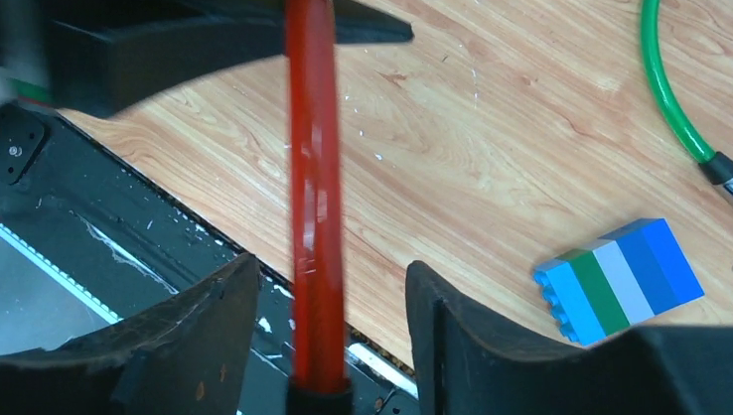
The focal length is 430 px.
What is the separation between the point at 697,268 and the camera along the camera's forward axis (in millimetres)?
355

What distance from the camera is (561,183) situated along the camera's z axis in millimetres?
366

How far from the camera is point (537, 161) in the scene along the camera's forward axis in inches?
14.49

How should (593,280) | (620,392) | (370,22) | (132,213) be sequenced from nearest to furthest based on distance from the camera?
1. (620,392)
2. (370,22)
3. (593,280)
4. (132,213)

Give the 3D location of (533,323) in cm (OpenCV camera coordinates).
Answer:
(14.1, 9.8, 36.5)

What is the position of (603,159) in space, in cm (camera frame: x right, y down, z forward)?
(19.7, -4.0, 36.4)

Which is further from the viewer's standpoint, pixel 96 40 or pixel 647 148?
pixel 647 148

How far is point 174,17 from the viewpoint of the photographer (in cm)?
10.1

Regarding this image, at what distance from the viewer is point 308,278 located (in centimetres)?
9.6

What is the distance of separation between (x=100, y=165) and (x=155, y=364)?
405 mm

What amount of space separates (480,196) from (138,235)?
319 millimetres

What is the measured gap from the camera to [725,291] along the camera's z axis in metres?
0.353

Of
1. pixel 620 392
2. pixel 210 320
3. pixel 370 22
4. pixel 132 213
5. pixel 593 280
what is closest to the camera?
pixel 620 392

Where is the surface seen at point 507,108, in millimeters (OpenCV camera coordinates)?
(120, -85, 371)

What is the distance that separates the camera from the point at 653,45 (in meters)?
0.352

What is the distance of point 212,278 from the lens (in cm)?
11.6

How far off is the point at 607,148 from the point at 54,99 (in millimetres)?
384

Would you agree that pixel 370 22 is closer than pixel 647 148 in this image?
Yes

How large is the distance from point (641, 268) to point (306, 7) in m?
0.328

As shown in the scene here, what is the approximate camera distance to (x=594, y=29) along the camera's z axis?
36.7cm

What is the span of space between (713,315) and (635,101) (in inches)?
7.27

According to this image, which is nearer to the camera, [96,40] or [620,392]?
[620,392]

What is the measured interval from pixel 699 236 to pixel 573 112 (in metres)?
0.142
